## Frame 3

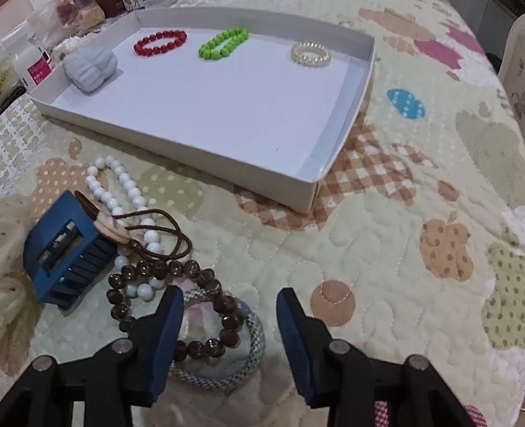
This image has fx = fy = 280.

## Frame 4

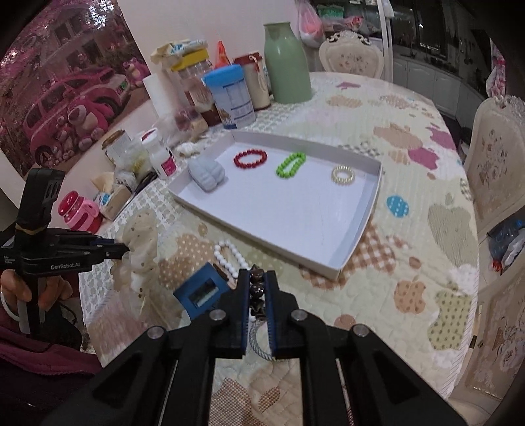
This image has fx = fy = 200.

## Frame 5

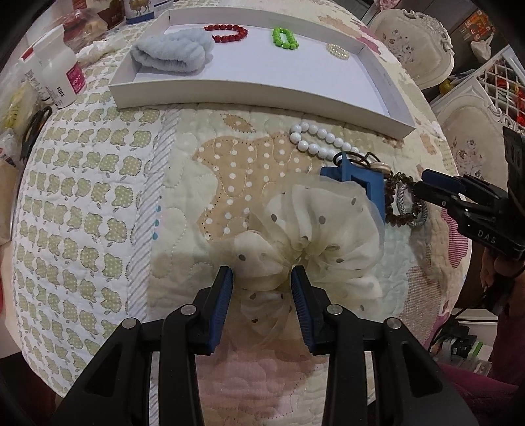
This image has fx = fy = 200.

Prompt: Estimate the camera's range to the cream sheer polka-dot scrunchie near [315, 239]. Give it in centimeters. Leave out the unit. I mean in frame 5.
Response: 11

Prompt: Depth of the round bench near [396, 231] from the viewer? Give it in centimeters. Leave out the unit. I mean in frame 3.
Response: 16

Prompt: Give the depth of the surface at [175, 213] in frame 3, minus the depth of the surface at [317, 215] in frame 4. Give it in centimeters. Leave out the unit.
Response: -10

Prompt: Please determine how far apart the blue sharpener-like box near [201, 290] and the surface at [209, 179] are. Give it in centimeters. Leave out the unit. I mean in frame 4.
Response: 20

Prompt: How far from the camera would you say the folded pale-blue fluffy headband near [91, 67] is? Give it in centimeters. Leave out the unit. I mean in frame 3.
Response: 22

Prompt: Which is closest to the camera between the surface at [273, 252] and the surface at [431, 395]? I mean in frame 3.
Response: surface at [431, 395]

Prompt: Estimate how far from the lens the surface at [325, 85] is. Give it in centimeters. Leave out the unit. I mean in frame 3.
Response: 22

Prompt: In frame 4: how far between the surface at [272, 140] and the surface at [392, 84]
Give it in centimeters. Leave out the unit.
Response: 76

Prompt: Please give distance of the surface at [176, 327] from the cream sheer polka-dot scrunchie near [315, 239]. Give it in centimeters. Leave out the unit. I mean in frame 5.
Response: 8

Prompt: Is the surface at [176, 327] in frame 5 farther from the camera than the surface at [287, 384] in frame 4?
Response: No

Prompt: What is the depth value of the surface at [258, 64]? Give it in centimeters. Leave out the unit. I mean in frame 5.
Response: 18

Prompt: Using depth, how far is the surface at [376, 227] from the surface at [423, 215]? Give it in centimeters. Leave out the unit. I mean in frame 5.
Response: 15

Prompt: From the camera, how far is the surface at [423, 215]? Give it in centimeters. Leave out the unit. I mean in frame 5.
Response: 19

